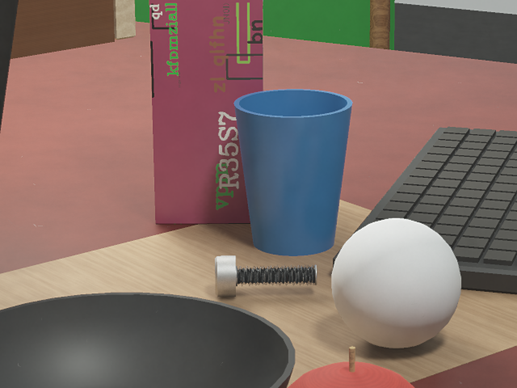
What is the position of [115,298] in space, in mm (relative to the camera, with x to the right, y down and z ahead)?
(-69, 51, 841)

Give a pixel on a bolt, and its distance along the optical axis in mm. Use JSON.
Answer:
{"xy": [268, 276], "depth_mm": 967}

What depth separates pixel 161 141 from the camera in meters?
1.083

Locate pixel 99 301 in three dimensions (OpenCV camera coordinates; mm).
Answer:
(-77, 52, 840)

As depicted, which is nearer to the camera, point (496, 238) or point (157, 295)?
point (157, 295)

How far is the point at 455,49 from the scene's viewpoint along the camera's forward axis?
5.129 m

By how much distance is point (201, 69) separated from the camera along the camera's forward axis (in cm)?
107.0

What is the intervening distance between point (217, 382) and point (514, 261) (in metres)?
0.242

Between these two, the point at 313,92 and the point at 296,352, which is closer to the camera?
the point at 296,352

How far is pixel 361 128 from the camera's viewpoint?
52.04 inches

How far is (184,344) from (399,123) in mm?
540

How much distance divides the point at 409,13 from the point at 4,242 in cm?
468.7

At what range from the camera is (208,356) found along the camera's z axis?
82.4 cm

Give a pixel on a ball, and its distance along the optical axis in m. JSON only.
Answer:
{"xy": [396, 283], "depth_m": 0.860}

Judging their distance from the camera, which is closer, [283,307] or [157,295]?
[157,295]

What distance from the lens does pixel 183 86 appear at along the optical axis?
1073mm

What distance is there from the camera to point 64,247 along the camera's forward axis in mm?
1058

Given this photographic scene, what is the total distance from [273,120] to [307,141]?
0.024 meters

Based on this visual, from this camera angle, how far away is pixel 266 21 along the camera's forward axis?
2.381 meters
